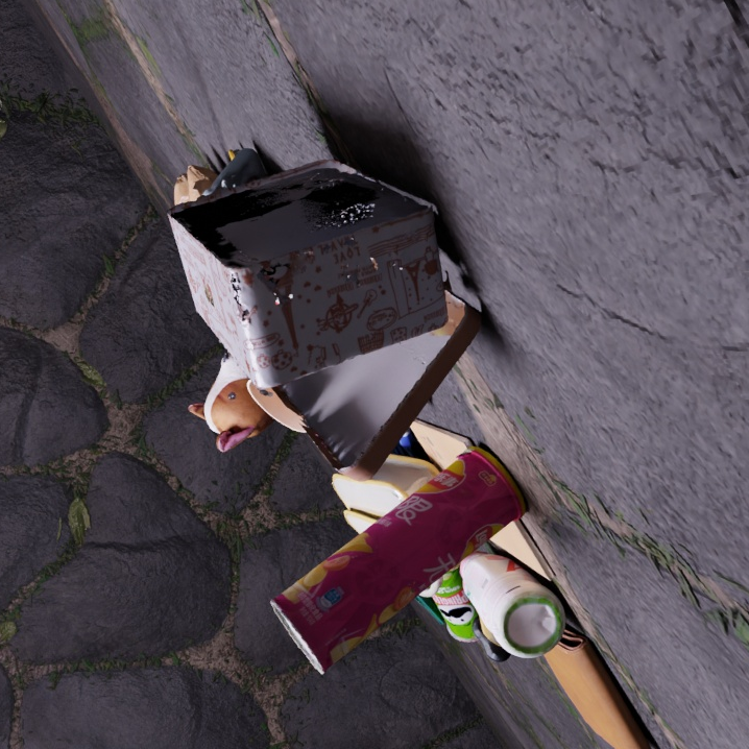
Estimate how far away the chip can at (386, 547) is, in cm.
76.5
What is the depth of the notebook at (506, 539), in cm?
92.5
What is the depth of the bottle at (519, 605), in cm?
95.2
